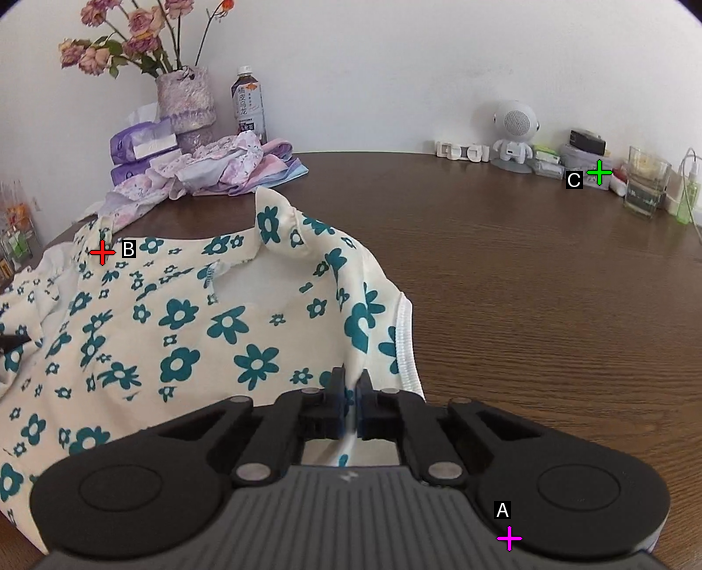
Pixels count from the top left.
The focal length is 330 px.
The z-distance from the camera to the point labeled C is four hundred fifty millimetres.
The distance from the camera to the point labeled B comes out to three hundred five millimetres.
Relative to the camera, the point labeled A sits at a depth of thirty-eight millimetres.
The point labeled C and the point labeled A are six hundred sixty-four millimetres apart.
